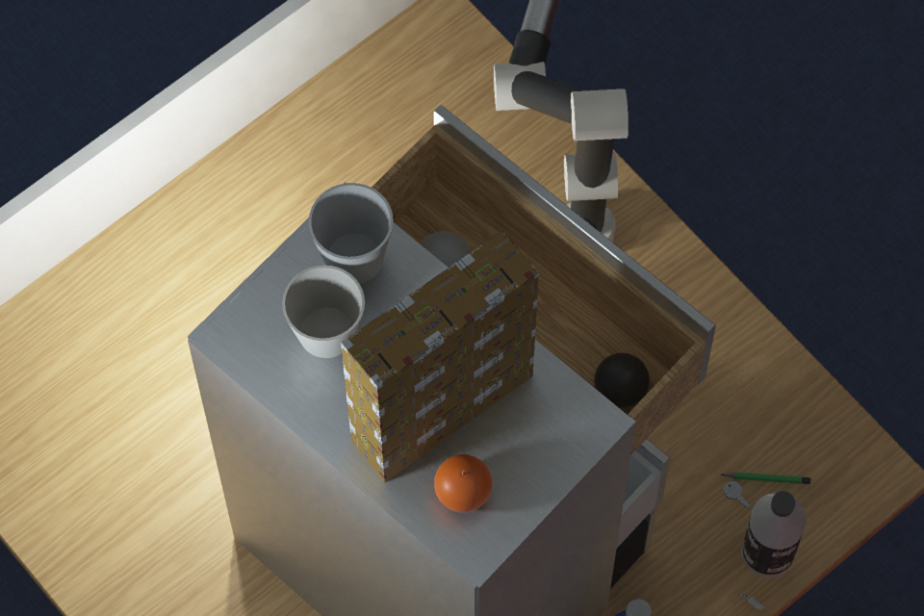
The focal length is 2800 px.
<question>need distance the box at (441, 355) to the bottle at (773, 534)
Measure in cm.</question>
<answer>approx. 87 cm</answer>
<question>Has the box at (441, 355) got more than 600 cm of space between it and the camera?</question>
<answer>nope</answer>
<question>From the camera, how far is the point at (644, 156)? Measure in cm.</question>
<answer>approx. 472 cm</answer>
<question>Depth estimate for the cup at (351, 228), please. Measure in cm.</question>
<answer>approx. 312 cm</answer>
